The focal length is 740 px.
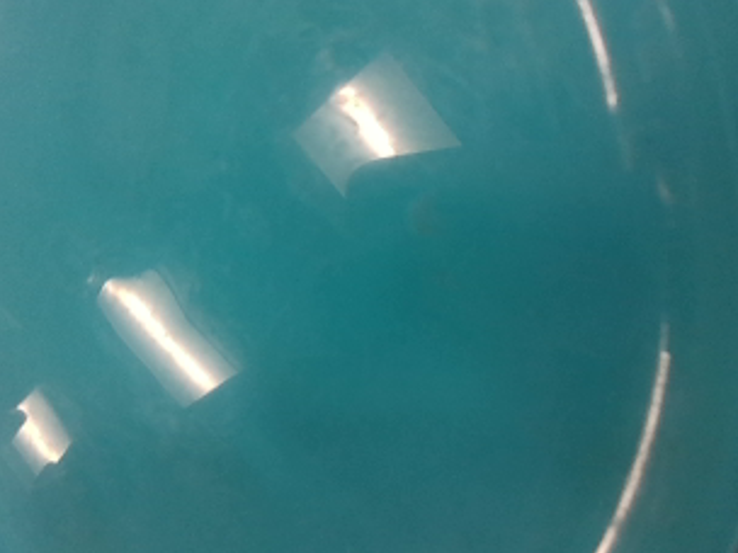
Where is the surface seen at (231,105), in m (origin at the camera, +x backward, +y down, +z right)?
(-0.088, -0.020, -0.016)

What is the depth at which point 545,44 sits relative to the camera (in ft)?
0.232

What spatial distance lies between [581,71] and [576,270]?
0.75 inches

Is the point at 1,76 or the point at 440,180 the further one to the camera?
the point at 1,76

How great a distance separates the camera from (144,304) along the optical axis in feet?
0.329

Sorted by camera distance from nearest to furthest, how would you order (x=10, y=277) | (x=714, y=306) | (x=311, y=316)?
(x=714, y=306)
(x=311, y=316)
(x=10, y=277)

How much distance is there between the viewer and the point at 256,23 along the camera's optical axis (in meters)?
0.084

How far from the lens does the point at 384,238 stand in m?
0.083

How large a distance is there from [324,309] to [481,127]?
0.094 feet

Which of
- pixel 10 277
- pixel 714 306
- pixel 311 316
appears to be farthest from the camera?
pixel 10 277

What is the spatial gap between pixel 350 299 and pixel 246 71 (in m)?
0.029

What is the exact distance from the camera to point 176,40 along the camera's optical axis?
89 mm

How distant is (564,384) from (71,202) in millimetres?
69

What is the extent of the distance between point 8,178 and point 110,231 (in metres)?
0.019

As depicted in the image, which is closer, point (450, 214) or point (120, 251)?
point (450, 214)

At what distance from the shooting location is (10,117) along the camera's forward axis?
0.340ft

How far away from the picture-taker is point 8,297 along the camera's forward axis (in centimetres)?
11.1

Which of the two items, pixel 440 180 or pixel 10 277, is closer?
pixel 440 180

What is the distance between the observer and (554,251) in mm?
74

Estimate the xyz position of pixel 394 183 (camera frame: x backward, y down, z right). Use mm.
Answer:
(-81, -10, 3)

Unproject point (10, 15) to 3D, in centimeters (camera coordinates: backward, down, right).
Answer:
(-10.0, -3.5, -4.8)

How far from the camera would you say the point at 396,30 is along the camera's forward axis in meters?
0.077
